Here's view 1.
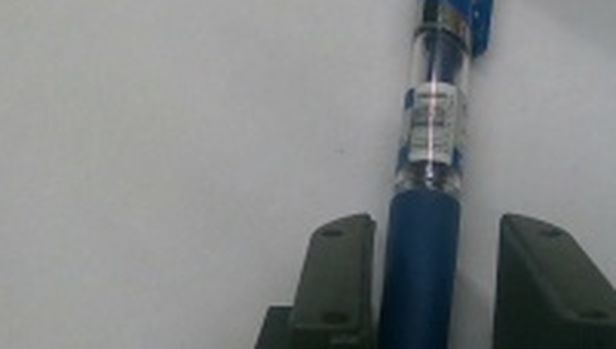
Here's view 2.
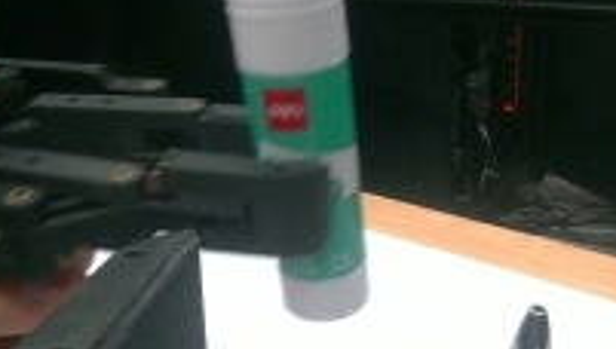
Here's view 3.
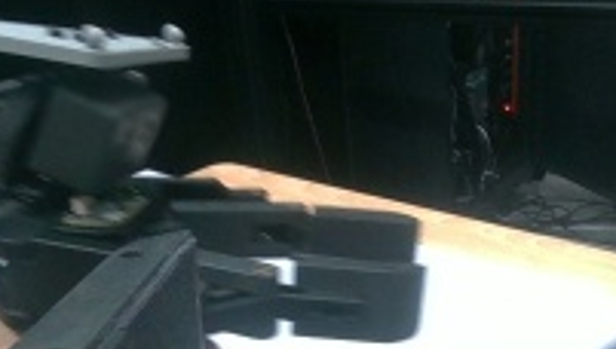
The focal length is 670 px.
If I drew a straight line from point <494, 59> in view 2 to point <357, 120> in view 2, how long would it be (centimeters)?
From point <494, 59> in view 2 to point <357, 120> in view 2 it is 74.4cm.
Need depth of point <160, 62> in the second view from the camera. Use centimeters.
The depth of point <160, 62> in the second view is 144.6cm.
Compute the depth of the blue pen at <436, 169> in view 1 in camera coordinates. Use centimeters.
The blue pen at <436, 169> in view 1 has a depth from the camera of 10.6cm.
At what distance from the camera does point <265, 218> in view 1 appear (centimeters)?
Point <265, 218> in view 1 sits 12.0cm from the camera.
